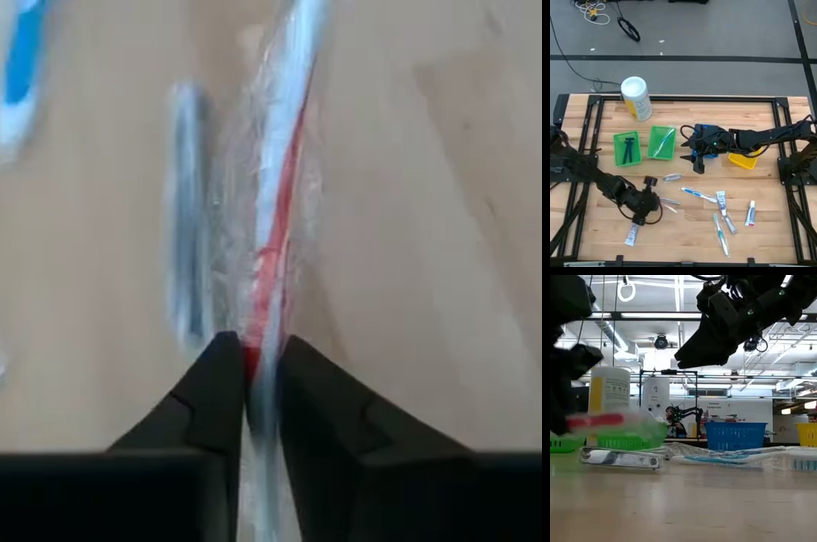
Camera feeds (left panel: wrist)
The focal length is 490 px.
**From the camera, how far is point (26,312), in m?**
Approx. 0.152 m

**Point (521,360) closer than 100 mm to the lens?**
No

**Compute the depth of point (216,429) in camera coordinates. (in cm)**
Approx. 6.4 cm

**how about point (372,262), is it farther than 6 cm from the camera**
Yes

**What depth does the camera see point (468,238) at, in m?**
Approx. 0.145 m

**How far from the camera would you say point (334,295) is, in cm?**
Approx. 14.5 cm

